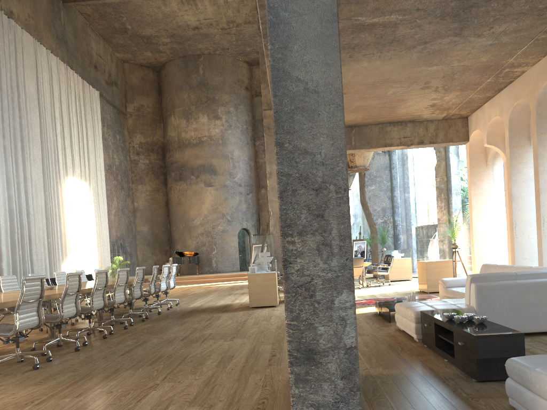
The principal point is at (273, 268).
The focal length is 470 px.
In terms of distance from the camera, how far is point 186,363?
4.96m

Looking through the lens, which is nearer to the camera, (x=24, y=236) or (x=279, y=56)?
(x=279, y=56)

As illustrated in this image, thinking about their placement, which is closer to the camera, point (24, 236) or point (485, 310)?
point (485, 310)

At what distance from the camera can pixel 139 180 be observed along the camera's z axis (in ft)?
81.0

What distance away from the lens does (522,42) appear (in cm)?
662

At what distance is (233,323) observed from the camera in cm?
771

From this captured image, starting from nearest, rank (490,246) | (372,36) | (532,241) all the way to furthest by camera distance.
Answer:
(372,36) → (532,241) → (490,246)

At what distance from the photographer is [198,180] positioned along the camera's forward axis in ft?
79.3

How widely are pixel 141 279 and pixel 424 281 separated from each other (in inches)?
245

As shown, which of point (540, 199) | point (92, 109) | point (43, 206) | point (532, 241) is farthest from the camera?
point (92, 109)

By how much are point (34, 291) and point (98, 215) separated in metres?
15.2

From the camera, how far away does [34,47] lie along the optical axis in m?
15.4

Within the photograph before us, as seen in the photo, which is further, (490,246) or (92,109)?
(92,109)

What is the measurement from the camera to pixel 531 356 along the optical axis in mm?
2871

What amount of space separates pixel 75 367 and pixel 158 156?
22014 millimetres

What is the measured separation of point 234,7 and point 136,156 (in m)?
9.01

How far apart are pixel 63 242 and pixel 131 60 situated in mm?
12372

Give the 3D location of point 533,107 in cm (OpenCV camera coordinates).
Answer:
(422, -262, 760)

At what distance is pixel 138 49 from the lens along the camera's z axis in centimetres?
2296

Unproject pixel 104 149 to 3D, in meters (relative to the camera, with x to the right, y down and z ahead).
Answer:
(-7.61, -5.37, 21.12)

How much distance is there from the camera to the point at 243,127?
81.7ft

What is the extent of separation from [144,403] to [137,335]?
363 cm

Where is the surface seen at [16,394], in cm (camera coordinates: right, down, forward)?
(-226, 111, 414)
